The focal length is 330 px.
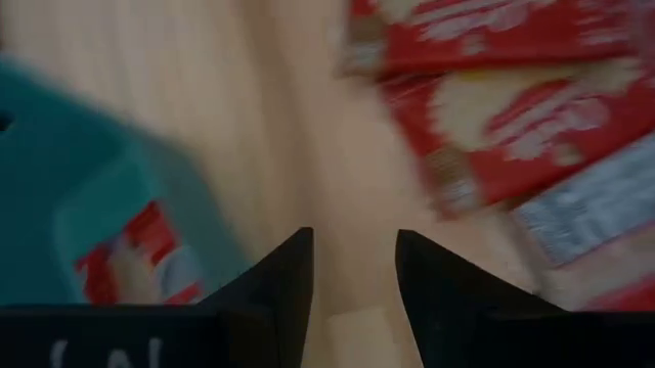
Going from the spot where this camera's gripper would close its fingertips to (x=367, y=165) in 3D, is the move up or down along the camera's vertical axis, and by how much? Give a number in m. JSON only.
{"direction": "up", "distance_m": 0.034}

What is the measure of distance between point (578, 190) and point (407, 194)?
0.095m

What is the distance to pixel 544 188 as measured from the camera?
0.646 ft

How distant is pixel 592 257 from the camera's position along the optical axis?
190mm

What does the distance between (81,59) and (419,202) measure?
1.003ft

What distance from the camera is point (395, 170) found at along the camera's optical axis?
0.718 feet

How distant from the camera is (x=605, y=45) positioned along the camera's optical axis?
0.188 metres

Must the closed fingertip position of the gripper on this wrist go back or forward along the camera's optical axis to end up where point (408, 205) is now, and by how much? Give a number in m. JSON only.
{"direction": "forward", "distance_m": 0.106}

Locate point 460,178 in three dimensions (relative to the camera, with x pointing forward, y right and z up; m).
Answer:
(0.209, 0.082, 0.006)

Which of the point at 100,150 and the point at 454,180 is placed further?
the point at 100,150

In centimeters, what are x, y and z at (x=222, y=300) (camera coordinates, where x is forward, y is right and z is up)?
(6.2, -2.0, -2.1)

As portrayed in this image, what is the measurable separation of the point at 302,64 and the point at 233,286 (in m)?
0.201

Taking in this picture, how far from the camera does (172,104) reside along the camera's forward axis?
262 mm

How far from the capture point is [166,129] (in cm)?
26.2

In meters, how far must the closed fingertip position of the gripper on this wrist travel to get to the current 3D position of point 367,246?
0.114

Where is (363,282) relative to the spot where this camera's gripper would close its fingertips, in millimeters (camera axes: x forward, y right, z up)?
(110, 12, -44)

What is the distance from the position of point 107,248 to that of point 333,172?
0.189 metres

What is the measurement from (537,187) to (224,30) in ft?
0.805

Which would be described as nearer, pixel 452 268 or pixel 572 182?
pixel 452 268

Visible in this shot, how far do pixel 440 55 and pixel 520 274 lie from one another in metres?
0.144

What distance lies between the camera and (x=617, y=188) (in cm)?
18.2

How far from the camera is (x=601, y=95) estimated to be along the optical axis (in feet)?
0.622

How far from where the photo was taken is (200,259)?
8.12 inches

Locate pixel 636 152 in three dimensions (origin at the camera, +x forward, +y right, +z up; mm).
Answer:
(181, 169, 19)

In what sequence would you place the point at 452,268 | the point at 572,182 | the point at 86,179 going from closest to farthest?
1. the point at 452,268
2. the point at 572,182
3. the point at 86,179

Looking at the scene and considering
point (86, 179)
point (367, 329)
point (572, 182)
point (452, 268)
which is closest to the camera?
point (452, 268)
